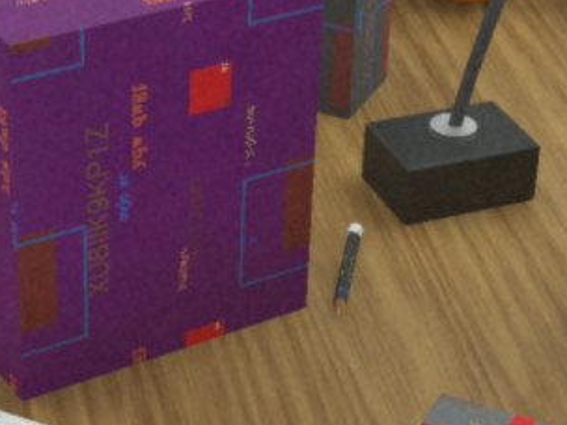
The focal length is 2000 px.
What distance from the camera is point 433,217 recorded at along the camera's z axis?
1.154 m

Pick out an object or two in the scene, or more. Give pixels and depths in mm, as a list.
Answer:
- box (137, 155): 961 mm

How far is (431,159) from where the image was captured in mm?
1138

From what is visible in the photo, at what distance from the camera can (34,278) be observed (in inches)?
37.89

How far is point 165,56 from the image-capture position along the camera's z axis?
94.2cm
